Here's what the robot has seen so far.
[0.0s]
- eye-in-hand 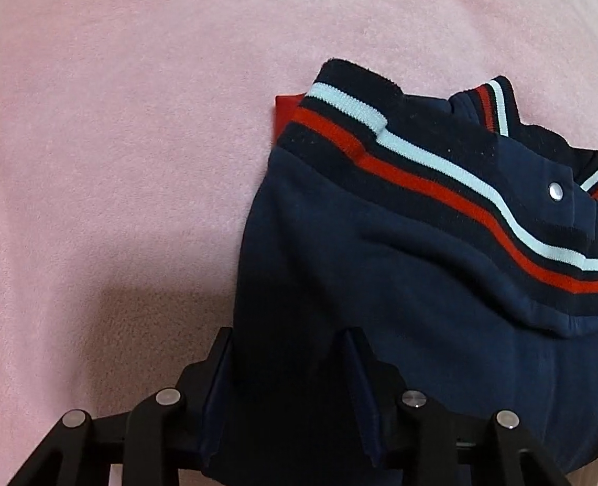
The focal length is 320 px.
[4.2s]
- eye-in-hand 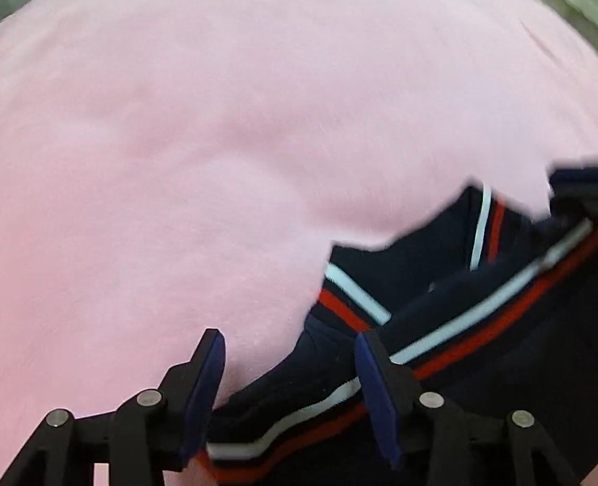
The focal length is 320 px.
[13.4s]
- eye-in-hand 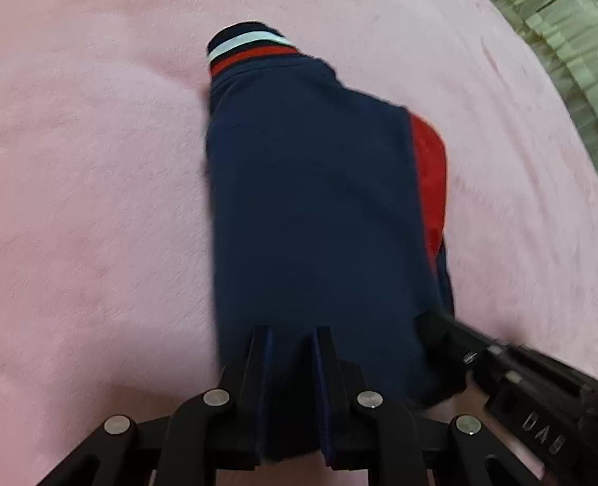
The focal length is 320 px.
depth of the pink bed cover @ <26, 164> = 0.14 metres
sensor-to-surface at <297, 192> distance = 0.15 metres
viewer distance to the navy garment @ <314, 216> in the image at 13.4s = 0.14 metres
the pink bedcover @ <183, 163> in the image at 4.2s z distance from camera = 0.27 metres
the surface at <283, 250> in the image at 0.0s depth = 0.13 metres
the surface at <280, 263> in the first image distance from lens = 0.13 metres
